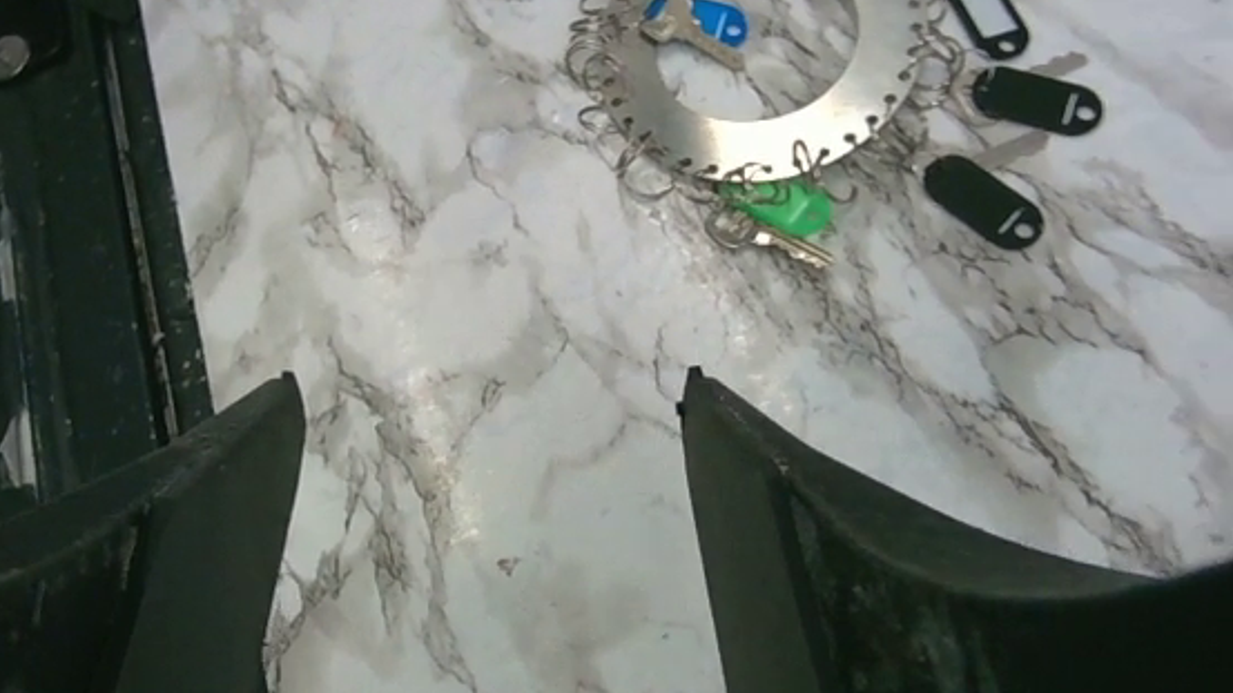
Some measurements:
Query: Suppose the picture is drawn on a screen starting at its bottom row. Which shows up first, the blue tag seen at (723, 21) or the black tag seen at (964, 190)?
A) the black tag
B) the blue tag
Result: A) the black tag
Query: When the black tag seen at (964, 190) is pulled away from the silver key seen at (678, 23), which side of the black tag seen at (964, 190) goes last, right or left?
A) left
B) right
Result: A) left
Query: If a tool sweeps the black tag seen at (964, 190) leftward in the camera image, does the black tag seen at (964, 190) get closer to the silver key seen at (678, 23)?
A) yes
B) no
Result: A) yes
